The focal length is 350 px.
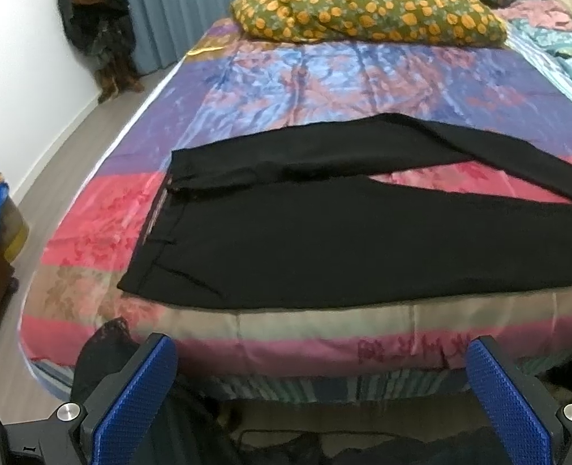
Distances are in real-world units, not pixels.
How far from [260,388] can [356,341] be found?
173 mm

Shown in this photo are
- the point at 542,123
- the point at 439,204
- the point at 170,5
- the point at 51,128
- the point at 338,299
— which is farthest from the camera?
the point at 170,5

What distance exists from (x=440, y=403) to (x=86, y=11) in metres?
2.765

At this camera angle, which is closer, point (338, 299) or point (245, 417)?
point (338, 299)

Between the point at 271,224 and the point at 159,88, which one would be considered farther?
the point at 159,88

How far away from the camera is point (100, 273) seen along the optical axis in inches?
19.59

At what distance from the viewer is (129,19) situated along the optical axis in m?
1.969

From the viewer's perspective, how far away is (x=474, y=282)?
378 mm

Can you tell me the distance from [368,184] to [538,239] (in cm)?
27.1

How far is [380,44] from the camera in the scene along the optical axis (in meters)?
1.043

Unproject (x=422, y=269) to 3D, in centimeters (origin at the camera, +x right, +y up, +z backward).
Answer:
(16.7, -4.5, -40.3)

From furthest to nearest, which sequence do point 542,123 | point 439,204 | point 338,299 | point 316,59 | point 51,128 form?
point 51,128, point 316,59, point 542,123, point 439,204, point 338,299

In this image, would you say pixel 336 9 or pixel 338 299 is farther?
pixel 336 9

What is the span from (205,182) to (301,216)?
0.198 m

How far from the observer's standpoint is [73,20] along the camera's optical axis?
1.697 metres

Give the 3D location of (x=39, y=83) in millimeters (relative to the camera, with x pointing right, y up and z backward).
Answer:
(-1599, 937, -1663)

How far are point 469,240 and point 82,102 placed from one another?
2626 mm

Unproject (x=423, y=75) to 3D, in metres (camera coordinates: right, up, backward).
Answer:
(0.372, 0.439, -0.845)

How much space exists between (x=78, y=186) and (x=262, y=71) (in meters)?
1.177

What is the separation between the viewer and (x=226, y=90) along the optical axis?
89.3cm

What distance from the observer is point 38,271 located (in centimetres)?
53.1

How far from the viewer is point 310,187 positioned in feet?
1.716

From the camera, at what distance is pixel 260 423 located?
0.721 m
